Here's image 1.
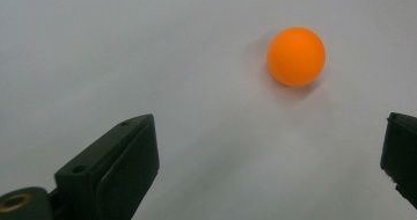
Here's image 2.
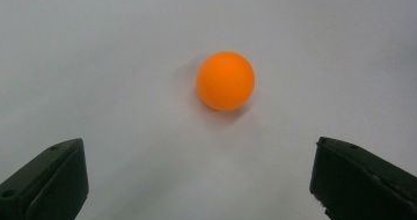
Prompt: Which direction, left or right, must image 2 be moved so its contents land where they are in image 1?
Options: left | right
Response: right

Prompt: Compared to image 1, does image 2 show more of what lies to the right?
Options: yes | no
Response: yes

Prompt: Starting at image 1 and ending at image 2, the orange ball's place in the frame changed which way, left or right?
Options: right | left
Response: left

